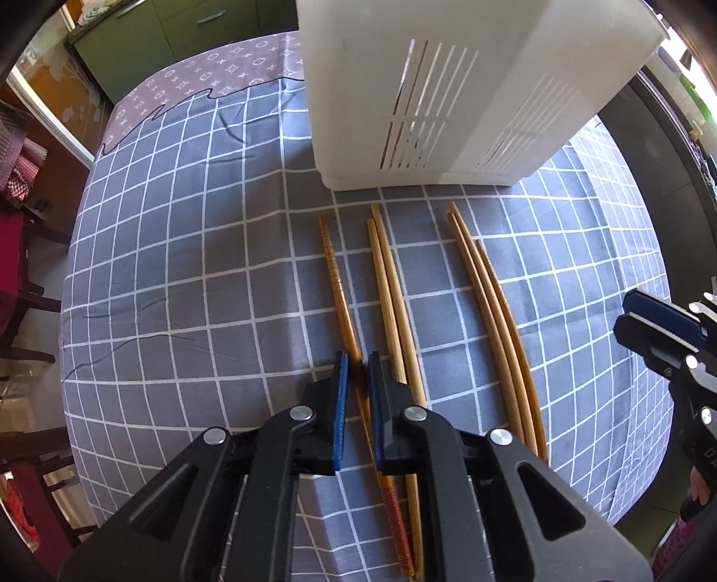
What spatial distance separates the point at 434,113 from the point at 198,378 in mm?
165

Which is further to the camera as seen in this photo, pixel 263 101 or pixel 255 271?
pixel 263 101

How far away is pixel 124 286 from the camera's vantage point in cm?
12.9

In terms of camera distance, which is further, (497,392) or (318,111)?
(497,392)

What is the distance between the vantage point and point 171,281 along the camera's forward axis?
132mm

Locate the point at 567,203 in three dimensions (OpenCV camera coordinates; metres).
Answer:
(0.164, -0.070, 0.159)

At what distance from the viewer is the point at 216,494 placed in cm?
4.7

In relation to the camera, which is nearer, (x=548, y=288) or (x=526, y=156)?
(x=526, y=156)

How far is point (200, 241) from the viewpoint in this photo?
5.39 inches

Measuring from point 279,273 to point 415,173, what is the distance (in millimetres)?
89

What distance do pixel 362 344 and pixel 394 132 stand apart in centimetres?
9.8

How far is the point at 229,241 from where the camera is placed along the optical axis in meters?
0.14

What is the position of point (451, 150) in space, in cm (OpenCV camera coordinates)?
(4.5, -6.9, 11.4)

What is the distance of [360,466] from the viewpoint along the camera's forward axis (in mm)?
120

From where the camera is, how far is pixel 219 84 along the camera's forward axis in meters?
0.16

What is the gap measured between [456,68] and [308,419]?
12.2 centimetres

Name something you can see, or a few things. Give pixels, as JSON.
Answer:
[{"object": "purple patterned cloth", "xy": [215, 72]}]

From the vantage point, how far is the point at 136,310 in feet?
0.42
